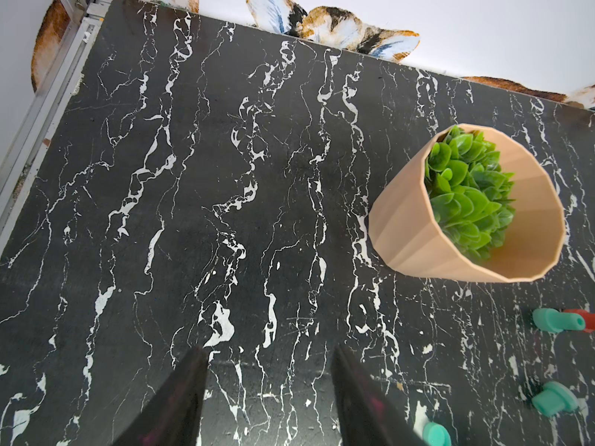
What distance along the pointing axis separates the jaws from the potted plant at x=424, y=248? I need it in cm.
11.9 centimeters
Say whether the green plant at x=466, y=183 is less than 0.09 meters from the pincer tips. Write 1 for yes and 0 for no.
0
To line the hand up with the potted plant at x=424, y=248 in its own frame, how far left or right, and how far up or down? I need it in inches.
Right 5.2 inches, then down 1.2 inches
